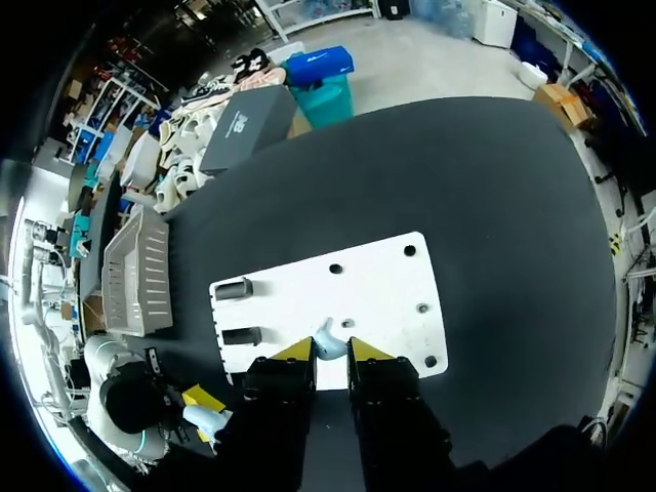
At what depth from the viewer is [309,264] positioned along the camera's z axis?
0.806ft

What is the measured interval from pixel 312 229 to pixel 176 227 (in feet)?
0.990

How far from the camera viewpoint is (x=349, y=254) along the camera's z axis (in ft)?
0.768

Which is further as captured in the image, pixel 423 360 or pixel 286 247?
pixel 286 247

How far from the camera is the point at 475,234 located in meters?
0.204

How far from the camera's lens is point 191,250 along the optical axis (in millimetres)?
323

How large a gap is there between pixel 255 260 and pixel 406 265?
0.623 feet

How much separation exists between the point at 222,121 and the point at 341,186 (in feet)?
1.873

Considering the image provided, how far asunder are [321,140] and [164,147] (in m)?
0.886

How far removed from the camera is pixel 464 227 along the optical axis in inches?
8.21

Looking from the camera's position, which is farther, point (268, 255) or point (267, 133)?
point (267, 133)

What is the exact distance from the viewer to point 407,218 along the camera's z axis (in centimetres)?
22.8

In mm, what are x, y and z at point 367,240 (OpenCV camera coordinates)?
(39, -19, 238)

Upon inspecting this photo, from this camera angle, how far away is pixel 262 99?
0.503 metres

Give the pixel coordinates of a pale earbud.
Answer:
[326,336]

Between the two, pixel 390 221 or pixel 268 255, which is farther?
pixel 268 255

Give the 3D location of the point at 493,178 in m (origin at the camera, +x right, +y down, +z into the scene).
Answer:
(0.201, -0.098, 0.202)

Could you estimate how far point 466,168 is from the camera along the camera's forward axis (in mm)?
213
